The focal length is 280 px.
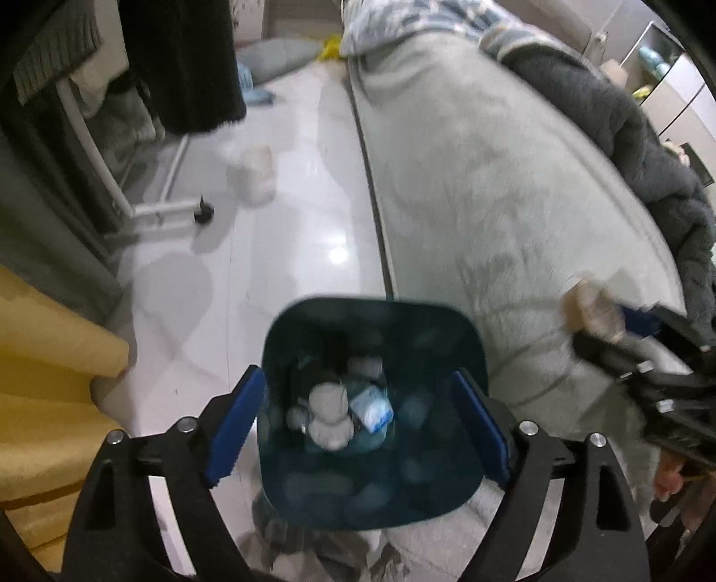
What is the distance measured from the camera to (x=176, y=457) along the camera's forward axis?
0.053 m

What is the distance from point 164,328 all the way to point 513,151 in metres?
0.638

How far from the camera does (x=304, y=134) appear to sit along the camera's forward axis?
2.348ft

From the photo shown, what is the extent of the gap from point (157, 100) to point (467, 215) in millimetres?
432

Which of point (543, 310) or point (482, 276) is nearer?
point (543, 310)

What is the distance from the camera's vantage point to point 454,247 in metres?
0.302

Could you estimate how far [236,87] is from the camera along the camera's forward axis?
260mm

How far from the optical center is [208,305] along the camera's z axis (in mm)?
497

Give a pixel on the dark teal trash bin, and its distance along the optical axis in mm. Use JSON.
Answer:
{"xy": [443, 323], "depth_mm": 297}

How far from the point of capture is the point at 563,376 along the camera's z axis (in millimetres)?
166

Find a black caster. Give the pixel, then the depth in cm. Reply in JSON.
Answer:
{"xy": [204, 215], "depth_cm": 52.7}

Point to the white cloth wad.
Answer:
(329, 417)

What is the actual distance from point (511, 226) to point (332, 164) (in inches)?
23.14

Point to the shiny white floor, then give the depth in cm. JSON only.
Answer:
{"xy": [304, 188], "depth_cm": 64.1}

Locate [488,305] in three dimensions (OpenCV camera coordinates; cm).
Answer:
(13.3, 0.8, 25.1)

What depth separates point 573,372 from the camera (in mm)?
158

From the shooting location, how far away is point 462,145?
11.10 inches

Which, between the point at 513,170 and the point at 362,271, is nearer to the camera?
the point at 513,170

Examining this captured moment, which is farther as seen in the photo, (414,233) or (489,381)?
(414,233)

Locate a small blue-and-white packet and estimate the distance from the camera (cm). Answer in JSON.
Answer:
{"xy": [372, 408], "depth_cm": 45.7}

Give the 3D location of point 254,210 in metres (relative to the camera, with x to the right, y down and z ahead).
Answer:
(-0.234, -0.200, 0.590)

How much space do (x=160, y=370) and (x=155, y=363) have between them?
0.019 meters
